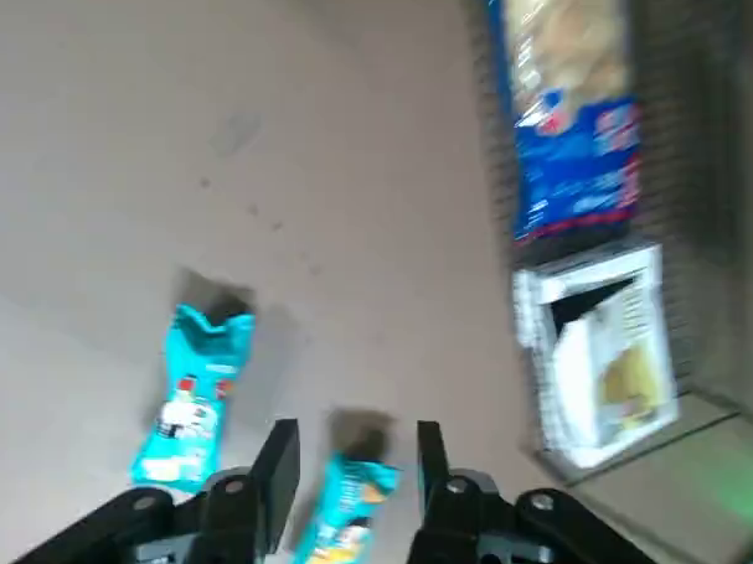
you're the gripper. is the teal packet @ [336, 538] less than 510 mm from your fingertips? Return a boolean. -> True
